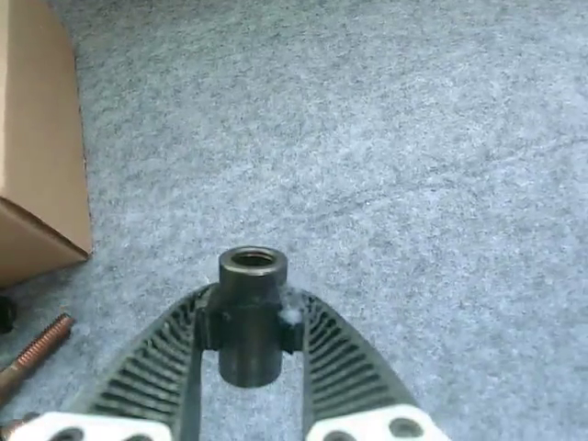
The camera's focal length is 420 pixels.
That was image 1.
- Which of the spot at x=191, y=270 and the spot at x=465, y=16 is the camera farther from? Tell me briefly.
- I'd go with the spot at x=465, y=16.
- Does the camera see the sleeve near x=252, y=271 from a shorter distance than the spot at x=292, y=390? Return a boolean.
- true
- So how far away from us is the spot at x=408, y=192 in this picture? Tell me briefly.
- 21.0 centimeters from the camera.
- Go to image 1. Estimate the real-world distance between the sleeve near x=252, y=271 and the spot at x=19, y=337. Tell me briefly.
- About 16.4 centimeters apart.
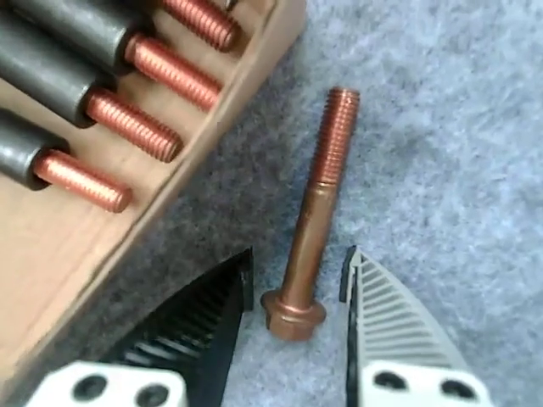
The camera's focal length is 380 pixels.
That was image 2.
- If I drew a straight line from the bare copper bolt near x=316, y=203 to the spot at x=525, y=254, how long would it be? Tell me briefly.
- Somewhere around 6.0 centimeters.
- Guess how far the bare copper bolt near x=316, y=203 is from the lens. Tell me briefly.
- Depth: 10.5 centimeters.
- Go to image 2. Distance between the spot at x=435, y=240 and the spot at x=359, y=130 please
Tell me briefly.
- Roughly 3.8 centimeters in a straight line.
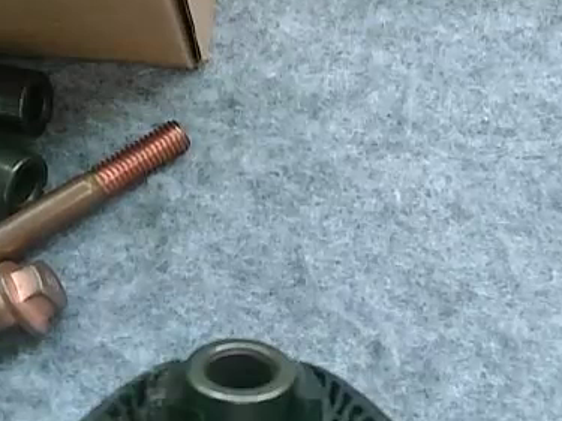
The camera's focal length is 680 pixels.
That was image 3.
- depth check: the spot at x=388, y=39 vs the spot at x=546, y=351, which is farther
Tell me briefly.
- I think the spot at x=388, y=39.
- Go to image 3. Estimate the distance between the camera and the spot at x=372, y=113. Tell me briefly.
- About 19.3 centimeters.
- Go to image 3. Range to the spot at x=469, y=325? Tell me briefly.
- About 17.2 centimeters from the camera.
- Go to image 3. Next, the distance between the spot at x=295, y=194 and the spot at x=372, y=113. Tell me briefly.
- Approximately 3.2 centimeters.
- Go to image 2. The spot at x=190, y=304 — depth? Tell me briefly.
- I'd say 9.8 centimeters.
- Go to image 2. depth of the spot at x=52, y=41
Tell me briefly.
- The depth is 9.9 centimeters.
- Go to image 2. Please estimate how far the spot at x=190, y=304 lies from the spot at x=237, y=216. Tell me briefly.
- Close to 2.9 centimeters.
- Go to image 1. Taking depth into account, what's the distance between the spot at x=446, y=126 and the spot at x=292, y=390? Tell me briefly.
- Close to 15.5 centimeters.
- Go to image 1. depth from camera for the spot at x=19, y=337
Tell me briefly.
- It's about 20.4 centimeters away.
